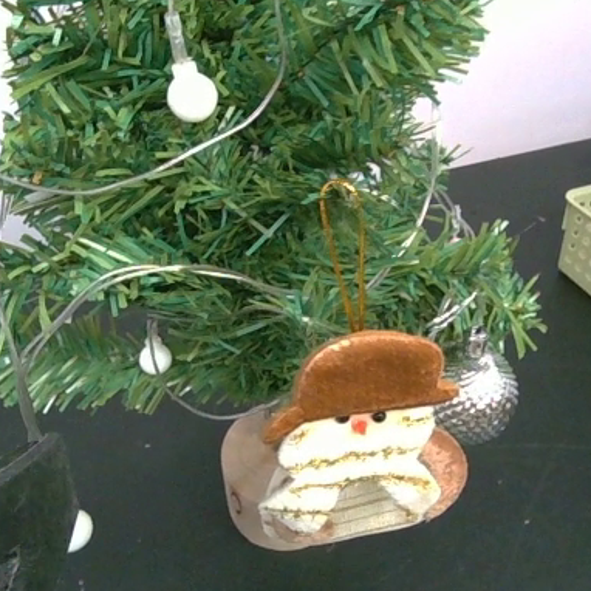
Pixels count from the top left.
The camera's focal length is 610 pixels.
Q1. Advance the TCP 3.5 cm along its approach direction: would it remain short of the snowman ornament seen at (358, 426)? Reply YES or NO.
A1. YES

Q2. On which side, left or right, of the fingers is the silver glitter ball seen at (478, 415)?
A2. Right, that's it.

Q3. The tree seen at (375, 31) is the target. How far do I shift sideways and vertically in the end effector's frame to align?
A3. To line the gripper up with the tree seen at (375, 31) in its own frame, it should move 0.8 cm right and 5.7 cm up.

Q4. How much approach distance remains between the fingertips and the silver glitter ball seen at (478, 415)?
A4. 13.3 cm more.

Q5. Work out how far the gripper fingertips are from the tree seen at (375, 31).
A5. I estimate 13.2 cm.

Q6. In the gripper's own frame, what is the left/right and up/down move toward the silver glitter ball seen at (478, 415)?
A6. Move the gripper 5.5 cm right and 9.5 cm down.

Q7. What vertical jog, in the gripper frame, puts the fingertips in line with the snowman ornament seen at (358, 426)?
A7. For the arm to point straight at the snowman ornament seen at (358, 426), its up/down shift in the end effector's frame is 5.9 cm down.

